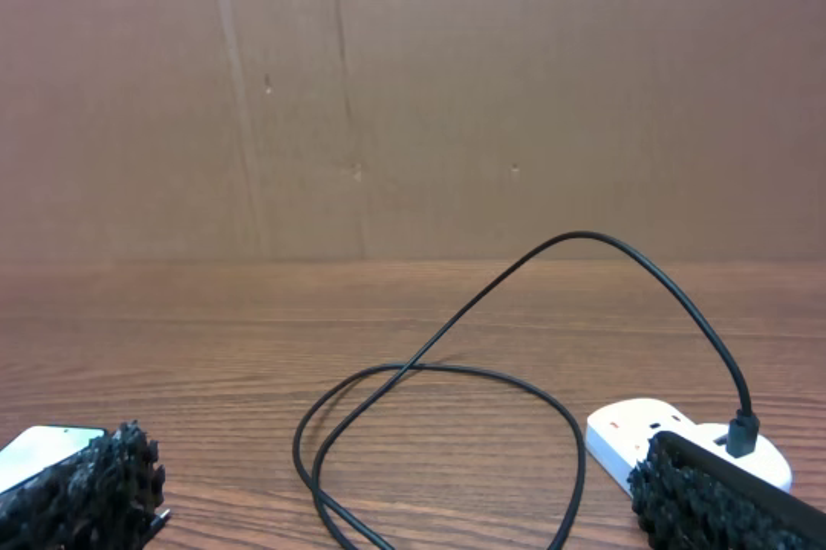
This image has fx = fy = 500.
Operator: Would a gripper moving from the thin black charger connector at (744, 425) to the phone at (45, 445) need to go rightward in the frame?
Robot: no
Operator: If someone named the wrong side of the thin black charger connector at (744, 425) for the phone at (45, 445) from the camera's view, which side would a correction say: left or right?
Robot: left
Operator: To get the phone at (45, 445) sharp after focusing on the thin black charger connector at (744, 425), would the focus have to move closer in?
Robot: no
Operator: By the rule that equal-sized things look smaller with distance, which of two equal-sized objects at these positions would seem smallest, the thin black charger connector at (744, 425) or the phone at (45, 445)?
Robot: the phone
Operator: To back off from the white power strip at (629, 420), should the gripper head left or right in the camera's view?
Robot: left
